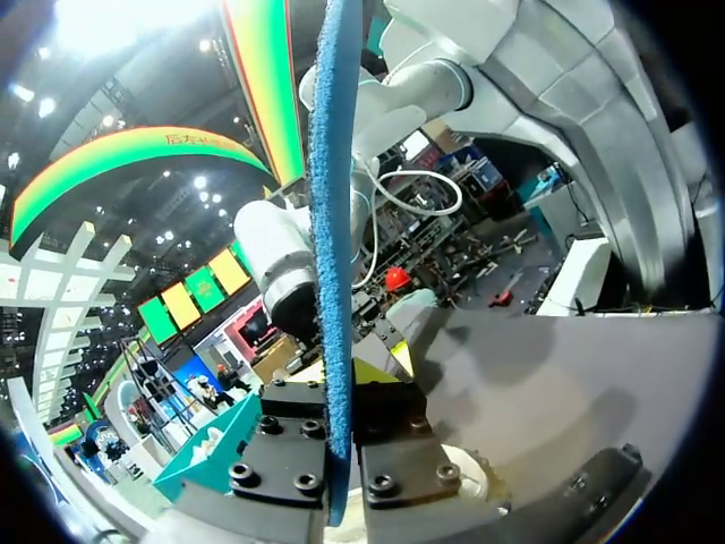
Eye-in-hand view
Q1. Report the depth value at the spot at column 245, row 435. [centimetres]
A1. 43 cm.

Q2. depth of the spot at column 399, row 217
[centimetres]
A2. 262 cm.

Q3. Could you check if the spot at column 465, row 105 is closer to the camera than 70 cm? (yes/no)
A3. Yes.

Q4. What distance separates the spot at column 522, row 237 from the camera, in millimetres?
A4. 2344 mm.

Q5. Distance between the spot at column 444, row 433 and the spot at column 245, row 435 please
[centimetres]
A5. 45 cm.

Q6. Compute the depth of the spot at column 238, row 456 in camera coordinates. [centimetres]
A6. 35 cm.

